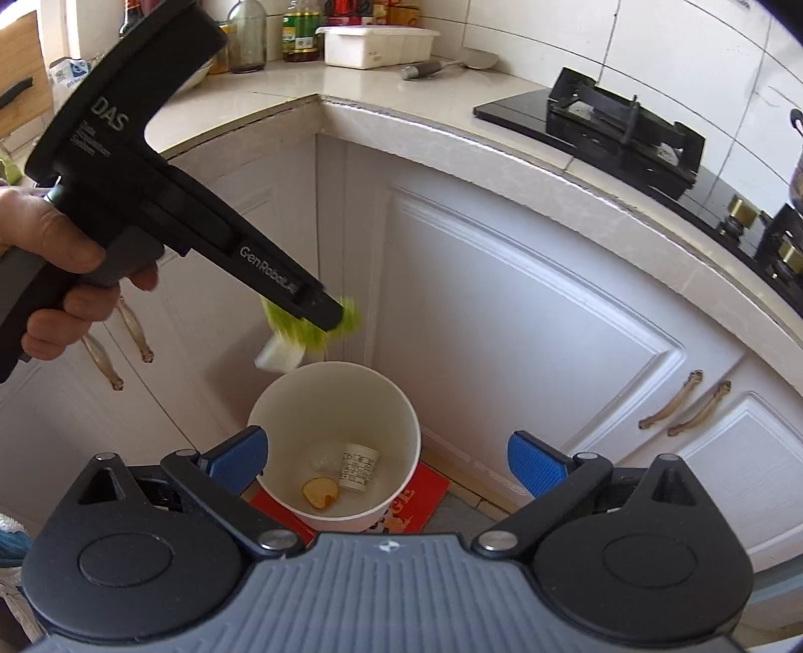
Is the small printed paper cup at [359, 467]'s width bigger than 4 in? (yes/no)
No

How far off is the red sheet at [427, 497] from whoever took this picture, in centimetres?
73 cm

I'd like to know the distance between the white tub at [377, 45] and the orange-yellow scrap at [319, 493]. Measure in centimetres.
79 cm

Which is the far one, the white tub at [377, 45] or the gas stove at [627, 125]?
The white tub

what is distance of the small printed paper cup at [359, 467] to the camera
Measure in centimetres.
68 cm

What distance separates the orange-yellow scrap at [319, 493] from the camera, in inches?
25 in

